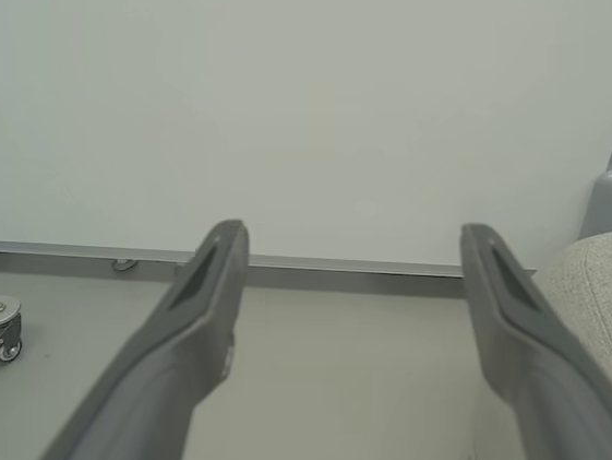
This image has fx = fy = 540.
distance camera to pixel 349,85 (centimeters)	57.7
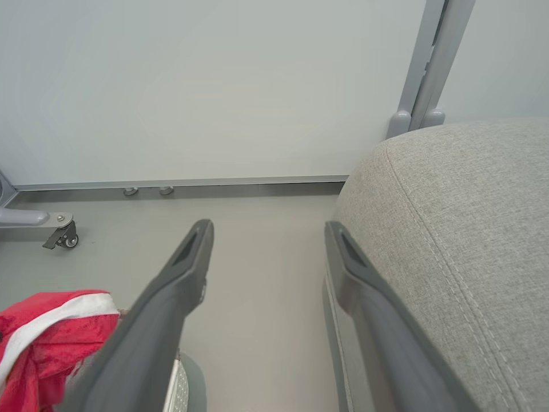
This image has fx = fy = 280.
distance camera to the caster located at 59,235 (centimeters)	58.8
